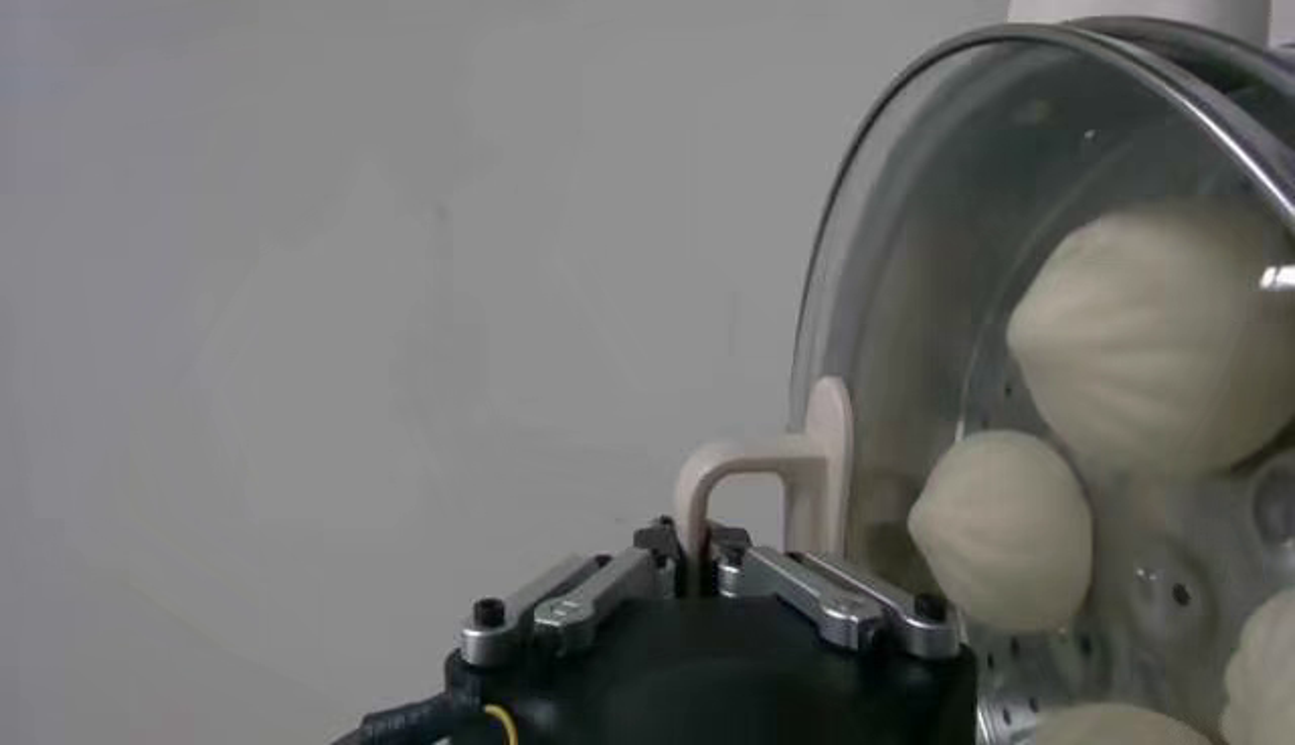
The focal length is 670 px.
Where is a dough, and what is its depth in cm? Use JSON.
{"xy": [1000, 521], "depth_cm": 23.6}
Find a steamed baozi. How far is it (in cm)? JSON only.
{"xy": [1261, 667], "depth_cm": 12.7}
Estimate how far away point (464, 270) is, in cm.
49.4
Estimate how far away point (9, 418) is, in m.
0.505
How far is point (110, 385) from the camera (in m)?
0.503
